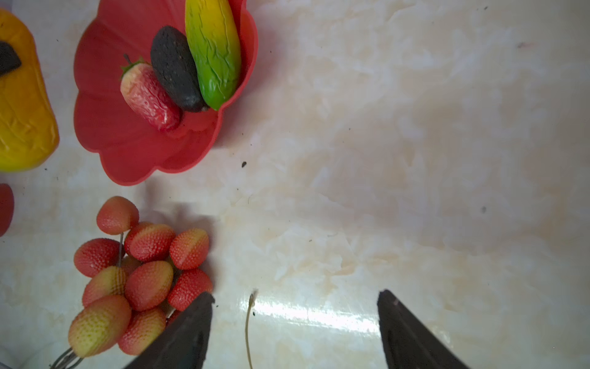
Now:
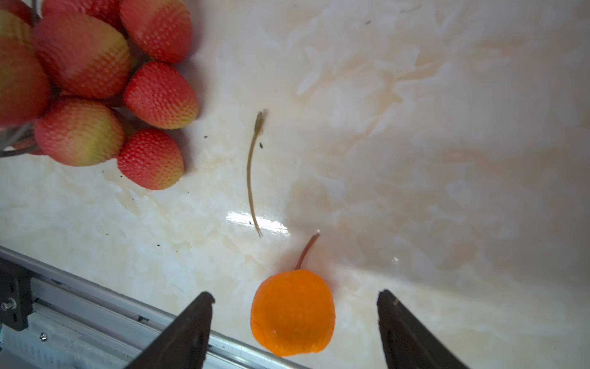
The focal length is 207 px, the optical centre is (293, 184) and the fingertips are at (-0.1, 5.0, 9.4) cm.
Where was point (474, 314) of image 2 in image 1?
out of view
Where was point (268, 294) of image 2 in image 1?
out of view
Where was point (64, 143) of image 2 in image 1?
[135, 345]
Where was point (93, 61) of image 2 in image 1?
[155, 294]
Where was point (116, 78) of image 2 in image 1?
[165, 294]
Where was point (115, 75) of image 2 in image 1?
[165, 293]
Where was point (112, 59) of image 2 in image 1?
[165, 286]
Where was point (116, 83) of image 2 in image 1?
[165, 295]
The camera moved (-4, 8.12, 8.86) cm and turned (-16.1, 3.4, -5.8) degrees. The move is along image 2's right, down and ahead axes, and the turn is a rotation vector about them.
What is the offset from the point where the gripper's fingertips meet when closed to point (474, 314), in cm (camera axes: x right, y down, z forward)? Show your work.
In image 1: out of view, so can't triangulate
Depth ≈ 12.6 cm
Right of the camera ≈ 11.1 cm
Down from the camera ≈ 7.4 cm
From the fingertips = (right, down, depth) - fingertips = (11.1, 7.4, 12.6) - (-0.1, 5.0, 9.4) = (11.2, 2.4, 3.2) cm
Is that point where the fingertips would close? no
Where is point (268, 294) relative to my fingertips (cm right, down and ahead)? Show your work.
In image 1: out of view, so can't triangulate
Depth ≈ 12.1 cm
Right of the camera ≈ -1.5 cm
Down from the camera ≈ 6.0 cm
From the fingertips = (right, down, depth) - fingertips = (-1.5, 6.0, 12.1) - (-0.1, 5.0, 9.4) = (-1.4, 1.0, 2.7) cm
Is that point where the fingertips would close? no
